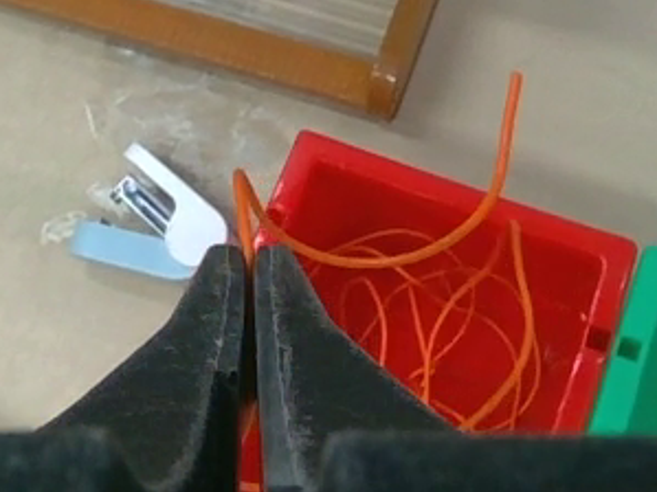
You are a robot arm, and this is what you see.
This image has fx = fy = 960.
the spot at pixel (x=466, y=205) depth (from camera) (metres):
0.326
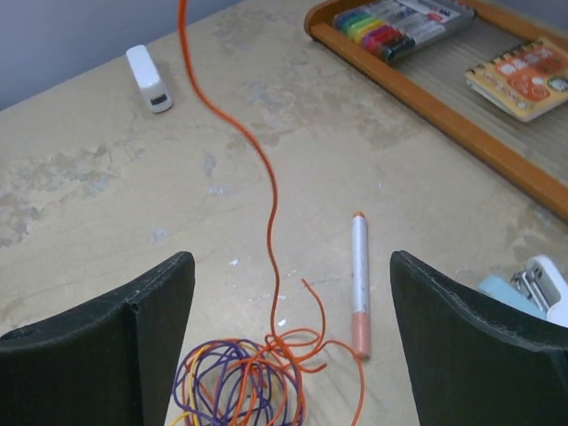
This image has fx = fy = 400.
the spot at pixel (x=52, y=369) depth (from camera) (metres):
0.063
